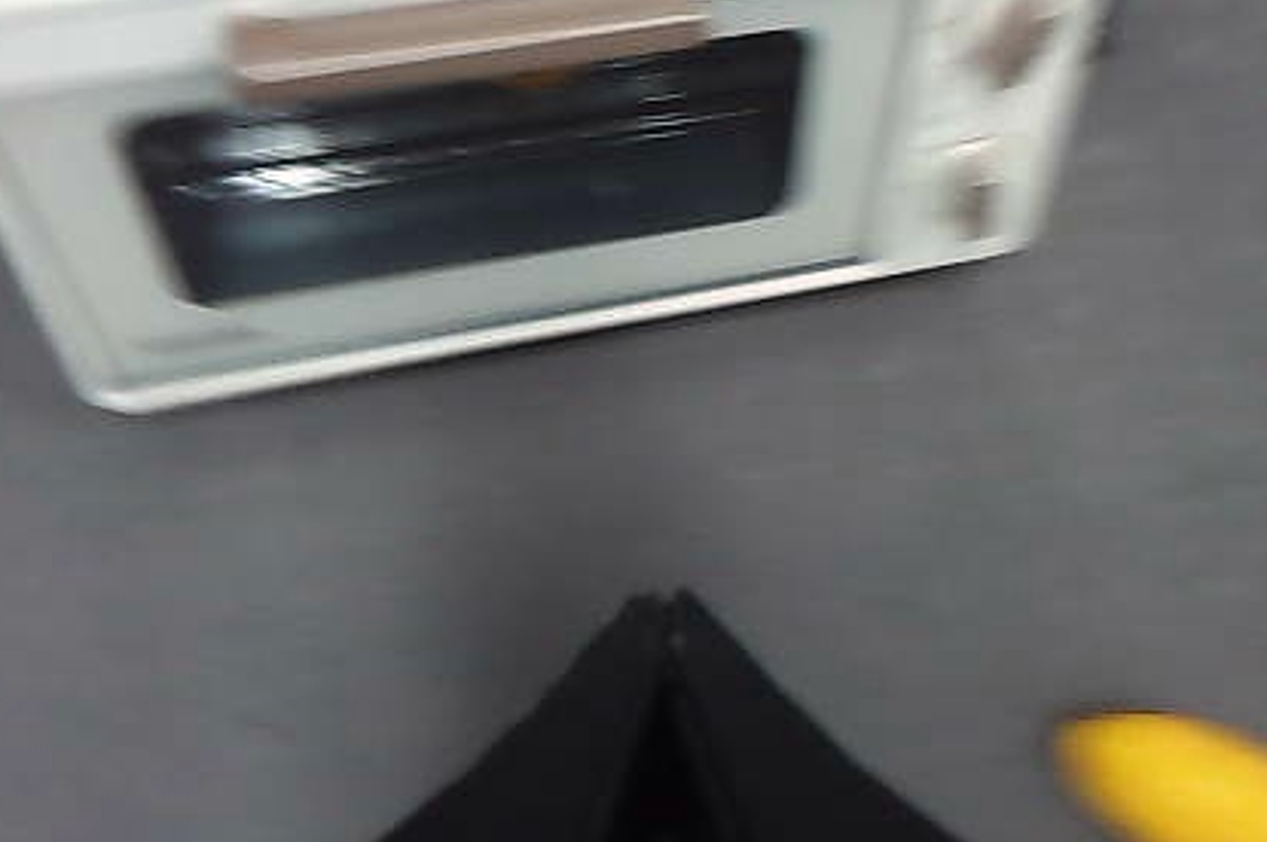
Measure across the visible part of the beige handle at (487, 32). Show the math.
Actual span ≈ 12.9 cm
Edges: (231, 64), (695, 7)
Span in pixels = √((695 - 231)² + (64 - 7)²) = 467 px
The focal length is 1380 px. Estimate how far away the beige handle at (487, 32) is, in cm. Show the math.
Distance from the camera = focal length · actual span / span in pixels = 1380 · 12.9 / 467 = 38.1 cm
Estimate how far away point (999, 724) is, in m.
0.47
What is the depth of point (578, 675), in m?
0.11
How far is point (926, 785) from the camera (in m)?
0.45
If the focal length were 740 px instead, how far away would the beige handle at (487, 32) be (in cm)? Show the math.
Distance from the camera = focal length · actual span / span in pixels = 740 · 12.9 / 467 = 20.4 cm
